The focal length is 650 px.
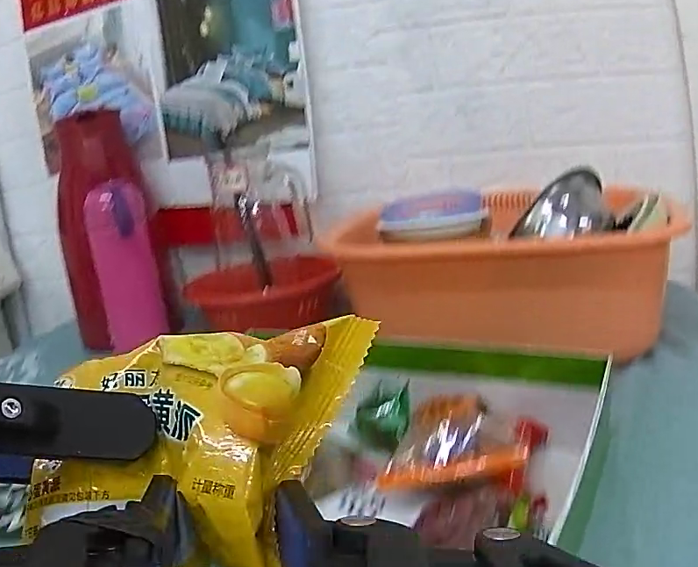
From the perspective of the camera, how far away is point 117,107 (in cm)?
78.7

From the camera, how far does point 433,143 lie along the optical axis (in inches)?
29.07

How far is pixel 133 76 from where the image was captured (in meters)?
0.772

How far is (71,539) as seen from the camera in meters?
0.078

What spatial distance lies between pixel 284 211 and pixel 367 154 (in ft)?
0.396

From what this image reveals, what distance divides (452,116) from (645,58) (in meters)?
0.240

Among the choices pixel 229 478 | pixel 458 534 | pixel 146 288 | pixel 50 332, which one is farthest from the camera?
pixel 50 332

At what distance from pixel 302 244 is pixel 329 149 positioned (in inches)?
4.67

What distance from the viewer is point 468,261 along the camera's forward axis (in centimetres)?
49.6

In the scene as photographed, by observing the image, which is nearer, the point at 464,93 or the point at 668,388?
the point at 668,388

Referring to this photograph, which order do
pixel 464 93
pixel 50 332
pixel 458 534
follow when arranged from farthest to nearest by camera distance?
pixel 50 332 > pixel 464 93 > pixel 458 534

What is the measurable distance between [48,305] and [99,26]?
429 millimetres

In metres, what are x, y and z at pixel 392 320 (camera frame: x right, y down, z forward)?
(0.037, 0.031, 0.548)

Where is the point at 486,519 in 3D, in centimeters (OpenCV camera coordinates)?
(6.6, 10.6, 28.3)

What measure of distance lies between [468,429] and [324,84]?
545mm

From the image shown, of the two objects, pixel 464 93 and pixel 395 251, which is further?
pixel 464 93

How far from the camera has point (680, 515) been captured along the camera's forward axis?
32.0 centimetres

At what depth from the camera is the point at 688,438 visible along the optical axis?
39.5cm

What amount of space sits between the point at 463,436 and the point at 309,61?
22.15 inches

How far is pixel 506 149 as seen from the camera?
0.721 m

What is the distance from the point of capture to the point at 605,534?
320 mm

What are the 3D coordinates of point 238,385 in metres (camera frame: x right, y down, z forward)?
(-0.024, 0.023, 0.143)

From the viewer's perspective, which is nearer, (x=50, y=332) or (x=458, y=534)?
(x=458, y=534)
